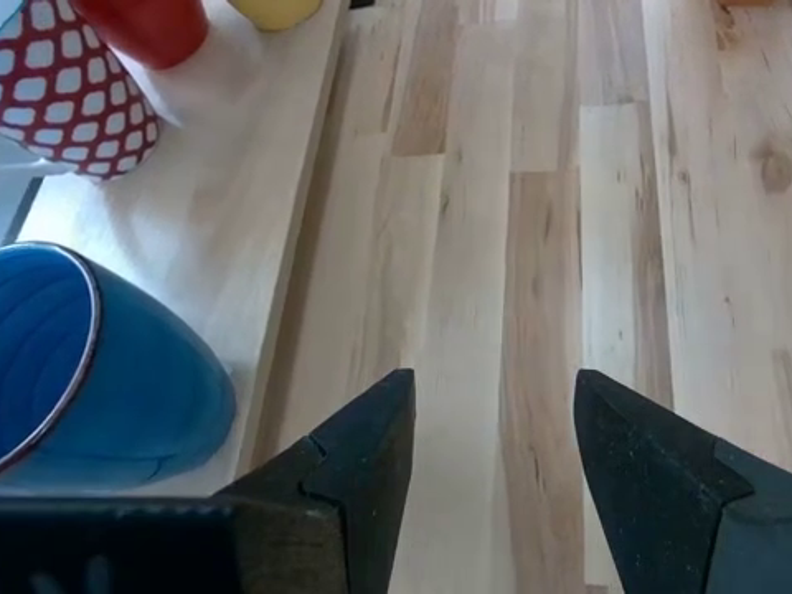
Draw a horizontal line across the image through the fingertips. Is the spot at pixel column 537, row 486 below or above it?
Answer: Below
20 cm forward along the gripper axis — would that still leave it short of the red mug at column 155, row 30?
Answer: Yes
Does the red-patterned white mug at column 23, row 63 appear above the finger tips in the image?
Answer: Yes
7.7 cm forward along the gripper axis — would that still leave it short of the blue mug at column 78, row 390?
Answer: No
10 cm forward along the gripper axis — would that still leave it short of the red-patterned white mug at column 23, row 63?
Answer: Yes
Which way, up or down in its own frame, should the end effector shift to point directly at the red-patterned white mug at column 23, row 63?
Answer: Up
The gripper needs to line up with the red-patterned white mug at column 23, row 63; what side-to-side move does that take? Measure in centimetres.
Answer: 22.5 cm to the left
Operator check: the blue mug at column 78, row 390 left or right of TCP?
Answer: Left
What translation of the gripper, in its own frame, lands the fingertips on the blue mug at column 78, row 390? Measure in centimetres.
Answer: 12.6 cm to the left; 2.6 cm down; 4.8 cm forward
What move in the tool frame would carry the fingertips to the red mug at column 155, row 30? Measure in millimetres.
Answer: 208 mm to the left; 105 mm up; 293 mm forward
